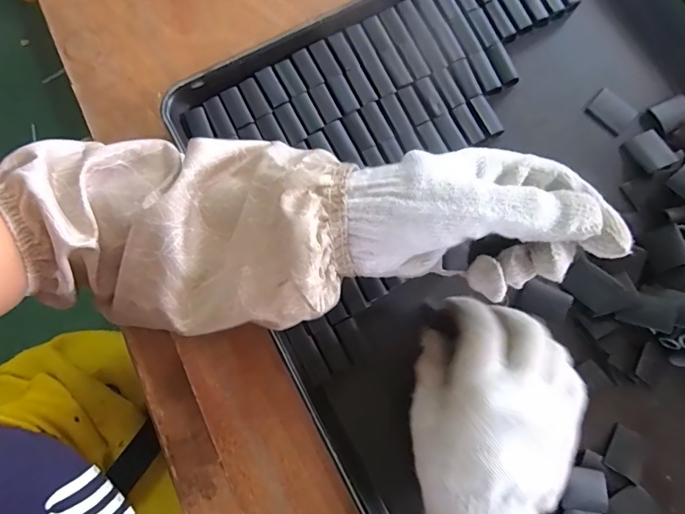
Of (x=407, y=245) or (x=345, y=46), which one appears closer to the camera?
(x=407, y=245)

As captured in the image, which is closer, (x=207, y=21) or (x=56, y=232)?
(x=56, y=232)

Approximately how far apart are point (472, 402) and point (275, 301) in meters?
0.12

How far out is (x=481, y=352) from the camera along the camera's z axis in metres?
0.25

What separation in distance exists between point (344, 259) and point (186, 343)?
0.15 metres

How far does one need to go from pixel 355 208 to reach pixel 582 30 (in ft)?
0.93

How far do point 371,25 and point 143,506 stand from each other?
16.80 inches

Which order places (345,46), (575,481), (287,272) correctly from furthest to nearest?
(345,46)
(575,481)
(287,272)

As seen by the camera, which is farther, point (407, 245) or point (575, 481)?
point (575, 481)

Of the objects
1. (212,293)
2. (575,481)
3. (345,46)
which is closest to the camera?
(212,293)

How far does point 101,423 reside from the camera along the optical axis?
0.39 m

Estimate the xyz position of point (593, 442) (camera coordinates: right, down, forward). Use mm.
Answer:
(171, 126, 310)

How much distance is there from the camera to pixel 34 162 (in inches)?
10.14

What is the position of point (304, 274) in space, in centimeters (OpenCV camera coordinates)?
(-1.9, 0.9, 22.6)

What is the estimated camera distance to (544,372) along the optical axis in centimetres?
24.8

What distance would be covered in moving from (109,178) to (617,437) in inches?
14.72

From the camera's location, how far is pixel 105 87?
13.78 inches

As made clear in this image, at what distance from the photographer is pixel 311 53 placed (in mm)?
346

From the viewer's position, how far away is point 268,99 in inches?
13.27

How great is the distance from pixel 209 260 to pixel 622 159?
1.028ft

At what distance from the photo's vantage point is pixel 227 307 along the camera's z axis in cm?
24.2

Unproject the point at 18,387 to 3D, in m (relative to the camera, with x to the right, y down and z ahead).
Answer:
(-0.315, 0.127, 0.426)

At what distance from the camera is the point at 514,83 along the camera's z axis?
14.07 inches
